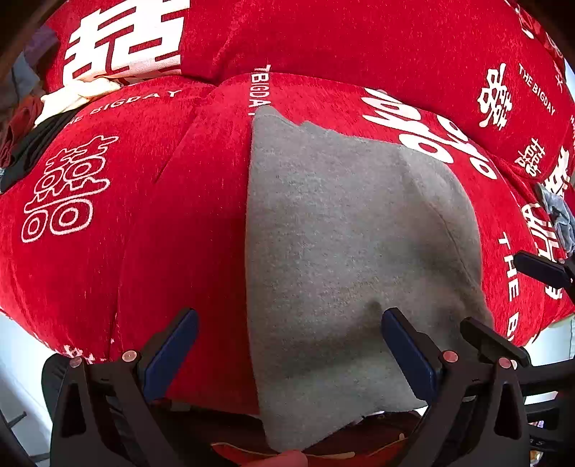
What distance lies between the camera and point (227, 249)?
6.78 inches

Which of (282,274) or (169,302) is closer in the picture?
(282,274)

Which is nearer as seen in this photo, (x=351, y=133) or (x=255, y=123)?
(x=255, y=123)

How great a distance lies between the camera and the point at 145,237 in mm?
180

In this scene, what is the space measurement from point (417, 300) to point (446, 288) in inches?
1.19

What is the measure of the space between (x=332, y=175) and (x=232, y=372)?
6.43 inches

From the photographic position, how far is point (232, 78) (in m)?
0.343

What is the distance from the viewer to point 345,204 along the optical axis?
142 millimetres

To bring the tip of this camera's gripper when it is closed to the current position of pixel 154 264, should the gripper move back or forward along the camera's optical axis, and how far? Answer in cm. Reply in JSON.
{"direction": "forward", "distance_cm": 3.8}

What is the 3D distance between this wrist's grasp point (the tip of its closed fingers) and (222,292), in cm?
5.9

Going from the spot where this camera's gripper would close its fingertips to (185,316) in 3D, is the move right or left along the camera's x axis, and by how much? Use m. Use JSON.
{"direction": "left", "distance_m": 0.050}

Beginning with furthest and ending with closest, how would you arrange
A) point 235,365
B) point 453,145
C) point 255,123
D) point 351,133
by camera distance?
point 453,145 > point 351,133 > point 255,123 > point 235,365

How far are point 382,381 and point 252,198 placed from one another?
142 mm

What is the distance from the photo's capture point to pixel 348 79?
0.335 metres

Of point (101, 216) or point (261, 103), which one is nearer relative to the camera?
point (101, 216)

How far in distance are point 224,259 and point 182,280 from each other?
0.039 meters

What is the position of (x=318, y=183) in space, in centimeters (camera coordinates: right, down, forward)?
(2.0, -4.2, 14.5)

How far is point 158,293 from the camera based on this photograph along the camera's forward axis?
160mm

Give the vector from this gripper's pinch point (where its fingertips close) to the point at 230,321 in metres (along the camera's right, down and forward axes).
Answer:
(-0.044, 0.022, 0.024)

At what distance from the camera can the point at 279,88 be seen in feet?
1.019

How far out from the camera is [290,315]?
0.369ft

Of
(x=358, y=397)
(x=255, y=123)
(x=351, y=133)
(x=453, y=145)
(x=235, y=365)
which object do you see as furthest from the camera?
(x=453, y=145)

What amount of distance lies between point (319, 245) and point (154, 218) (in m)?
0.162

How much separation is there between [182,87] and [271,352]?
0.465m

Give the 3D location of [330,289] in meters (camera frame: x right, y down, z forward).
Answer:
(0.023, 0.024, 0.118)

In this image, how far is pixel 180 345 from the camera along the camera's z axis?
0.279 ft

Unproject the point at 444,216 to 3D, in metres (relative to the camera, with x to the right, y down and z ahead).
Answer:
(0.131, -0.024, 0.153)
